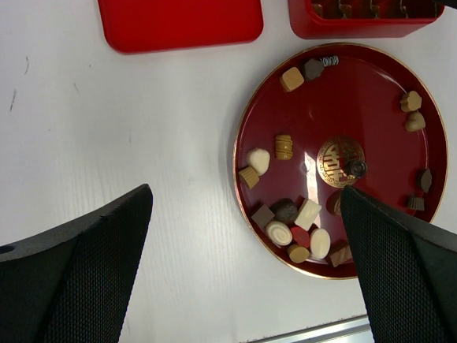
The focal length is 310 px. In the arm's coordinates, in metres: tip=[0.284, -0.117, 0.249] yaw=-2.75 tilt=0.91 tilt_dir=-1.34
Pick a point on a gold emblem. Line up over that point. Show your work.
Gold emblem: at (340, 160)
Spot straight below the gripper: (207, 173)
Error right in the image ≈ 0.176 m
Error up in the image ≈ 0.016 m
Image right, in the arm's axes = (cos(yaw), sin(yaw)) = (cos(-2.75), sin(-2.75)) = (-0.924, -0.382)
Image up, in the arm's axes = (-sin(yaw), cos(yaw)) = (0.382, -0.924)
Move = error right × image right + error up × image up = 0.176 × (-0.924, -0.382) + 0.016 × (0.382, -0.924) = (-0.157, -0.082) m
Goal = tip + move = (0.284, -0.117) + (-0.157, -0.082) = (0.127, -0.199) m
Length of the move = √((-0.157)² + (-0.082)²) = 0.177 m
Lined up to begin with (within 0.02 m)? 0.177 ≥ 0.02, so no
